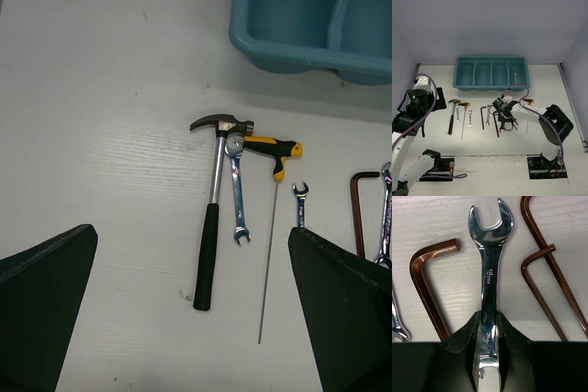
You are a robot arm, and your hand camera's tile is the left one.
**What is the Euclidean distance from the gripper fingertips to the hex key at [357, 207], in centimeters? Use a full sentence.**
Measured from the fingertips, the hex key at [357, 207] is 34.1 cm away.

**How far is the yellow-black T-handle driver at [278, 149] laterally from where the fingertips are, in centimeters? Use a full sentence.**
The left/right gap between the gripper fingers and the yellow-black T-handle driver at [278, 149] measures 9.9 cm to the right.

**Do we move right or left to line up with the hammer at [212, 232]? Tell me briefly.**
The hammer at [212, 232] lies to the gripper's right.

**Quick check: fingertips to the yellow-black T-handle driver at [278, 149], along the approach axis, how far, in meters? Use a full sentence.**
The gripper's remaining advance to be level with the yellow-black T-handle driver at [278, 149] is 0.229 m.

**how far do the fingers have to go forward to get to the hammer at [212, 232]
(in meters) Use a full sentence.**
Ignoring sideways offset, the hammer at [212, 232] is ahead of the fingertips along the gripper's pointing direction by 0.136 m.

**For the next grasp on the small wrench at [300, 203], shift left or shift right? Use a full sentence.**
To center on the small wrench at [300, 203], the arm must translate right.

